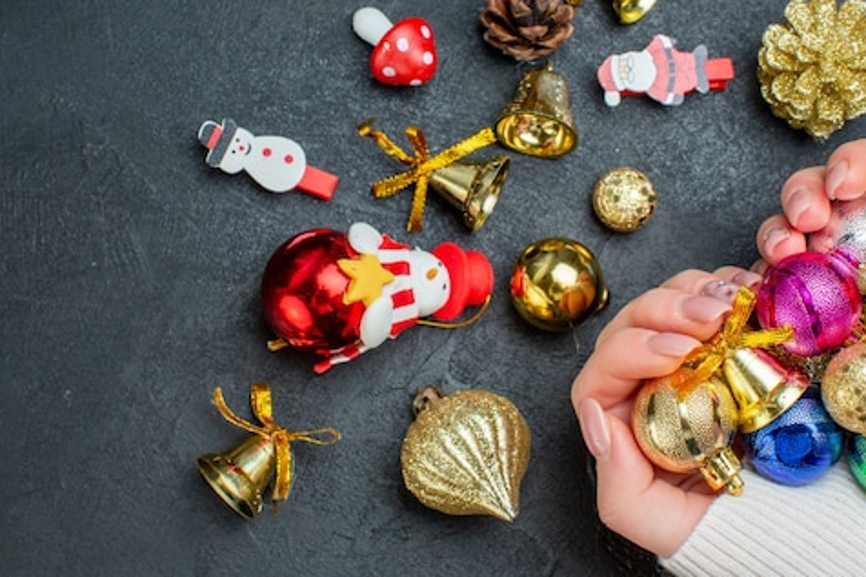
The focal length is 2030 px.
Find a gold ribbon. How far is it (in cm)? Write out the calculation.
Position in the image: (419, 164)
Edge pixels: (372, 184), (493, 133)
Apparent span = sqrt((493 - 372)^2 + (184 - 133)^2) = 131 px
Physical span: about 4.7 cm
Distance from the camera = focal length * physical span / apparent span = 2030 * 4.7 / 131 = 72.8 cm
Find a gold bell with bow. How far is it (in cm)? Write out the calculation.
Position in the image: (748, 366)
Edge pixels: (726, 319), (774, 419)
Apparent span = sqrt((774 - 726)^2 + (419 - 319)^2) = 111 px
Physical span: about 3.6 cm
Distance from the camera = focal length * physical span / apparent span = 2030 * 3.6 / 111 = 65.8 cm
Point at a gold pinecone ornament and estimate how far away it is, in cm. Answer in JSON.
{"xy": [825, 64], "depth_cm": 72.2}
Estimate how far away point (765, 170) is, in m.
0.750
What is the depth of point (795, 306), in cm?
64.5
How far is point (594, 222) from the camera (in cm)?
74.3
